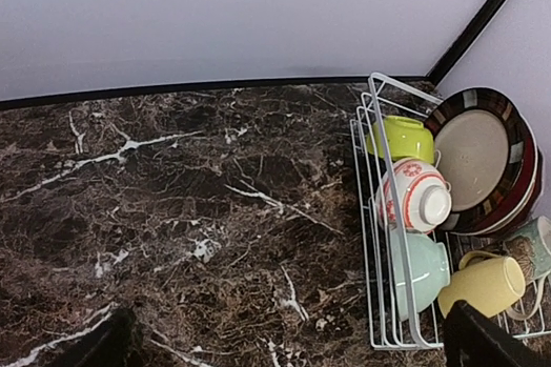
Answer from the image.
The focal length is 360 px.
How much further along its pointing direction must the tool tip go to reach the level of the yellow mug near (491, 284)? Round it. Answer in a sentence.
The forward offset of the yellow mug near (491, 284) from the gripper's fingertips along the gripper's axis is 8 in.

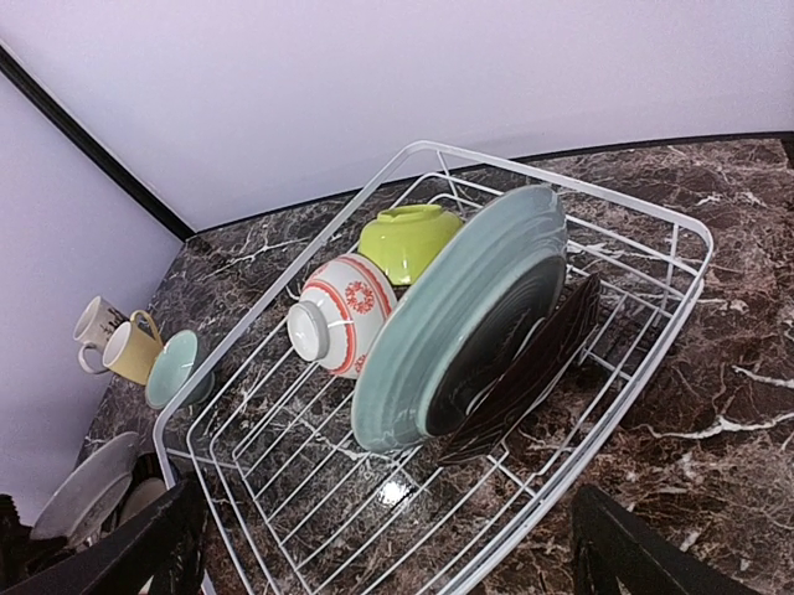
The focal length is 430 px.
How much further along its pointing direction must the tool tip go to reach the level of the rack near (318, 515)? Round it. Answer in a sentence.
The forward offset of the rack near (318, 515) from the gripper's fingertips along the gripper's axis is 7 in.

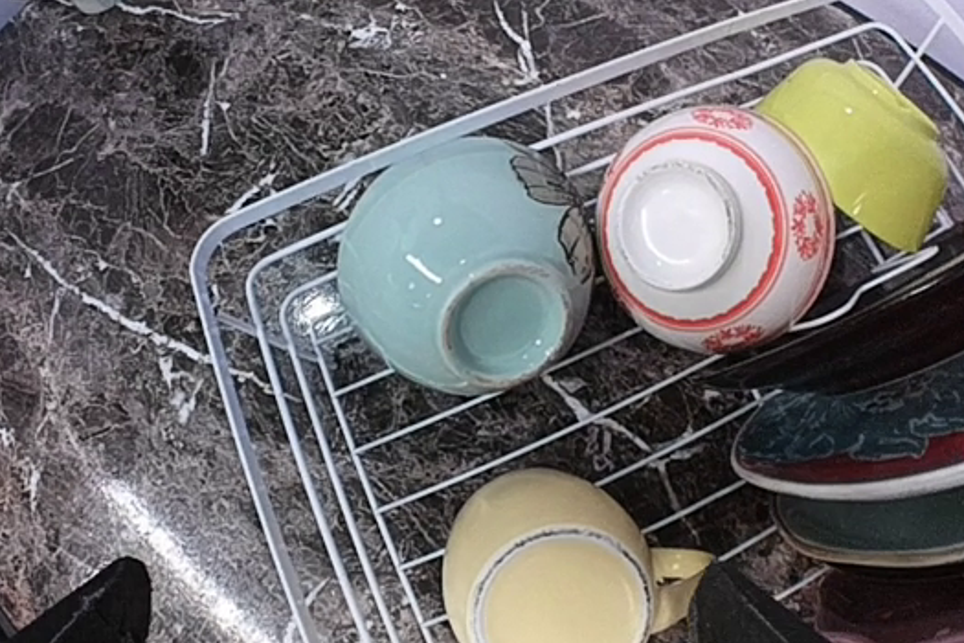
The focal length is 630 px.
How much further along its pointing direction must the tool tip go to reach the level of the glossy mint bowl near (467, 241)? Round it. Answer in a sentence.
The forward offset of the glossy mint bowl near (467, 241) from the gripper's fingertips along the gripper's axis is 6 in.

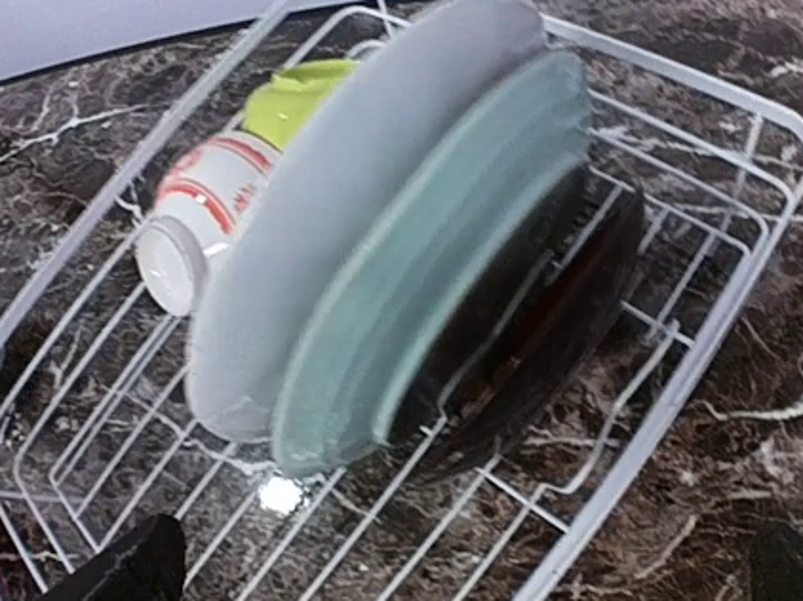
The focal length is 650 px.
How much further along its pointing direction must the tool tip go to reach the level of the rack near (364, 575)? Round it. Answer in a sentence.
The forward offset of the rack near (364, 575) from the gripper's fingertips along the gripper's axis is 5 in.

